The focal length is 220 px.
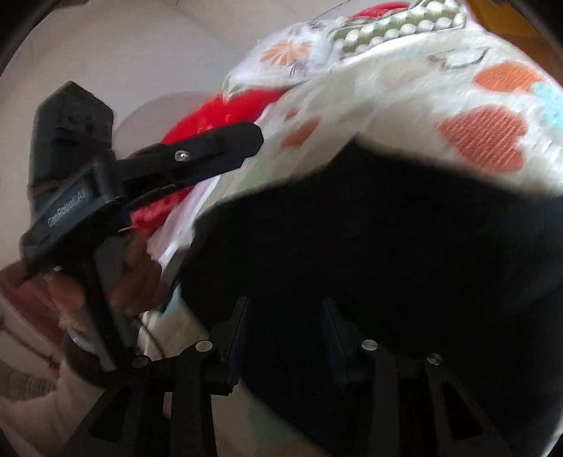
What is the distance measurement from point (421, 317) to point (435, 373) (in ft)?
0.19

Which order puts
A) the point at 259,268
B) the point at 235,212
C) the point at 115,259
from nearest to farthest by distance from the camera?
1. the point at 115,259
2. the point at 259,268
3. the point at 235,212

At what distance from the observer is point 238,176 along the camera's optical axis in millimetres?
486

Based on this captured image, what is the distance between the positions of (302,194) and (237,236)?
0.10 m

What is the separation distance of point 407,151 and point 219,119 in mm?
740

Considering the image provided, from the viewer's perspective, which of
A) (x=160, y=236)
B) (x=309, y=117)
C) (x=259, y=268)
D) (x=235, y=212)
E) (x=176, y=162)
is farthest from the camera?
(x=160, y=236)

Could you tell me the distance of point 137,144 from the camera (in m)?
1.36

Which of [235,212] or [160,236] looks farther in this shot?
[160,236]

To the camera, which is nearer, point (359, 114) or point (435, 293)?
point (435, 293)

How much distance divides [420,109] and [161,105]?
1.95m

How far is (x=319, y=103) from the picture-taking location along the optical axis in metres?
0.40

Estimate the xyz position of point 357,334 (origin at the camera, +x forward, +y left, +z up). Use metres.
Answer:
(0.082, -0.032, -0.044)

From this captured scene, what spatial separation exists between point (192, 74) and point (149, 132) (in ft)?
2.46

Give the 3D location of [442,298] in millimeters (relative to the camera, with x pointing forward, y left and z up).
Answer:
(98, -93, -38)

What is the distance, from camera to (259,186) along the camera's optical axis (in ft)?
1.21

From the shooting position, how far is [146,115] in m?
1.39

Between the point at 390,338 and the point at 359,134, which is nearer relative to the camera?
the point at 390,338

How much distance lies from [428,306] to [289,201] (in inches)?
6.56

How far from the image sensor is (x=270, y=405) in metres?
0.13

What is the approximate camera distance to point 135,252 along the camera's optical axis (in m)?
0.14

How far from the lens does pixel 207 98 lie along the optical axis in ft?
5.70

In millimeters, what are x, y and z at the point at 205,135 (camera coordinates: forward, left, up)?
(104, 40, 49)

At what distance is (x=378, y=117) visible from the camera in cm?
23.9
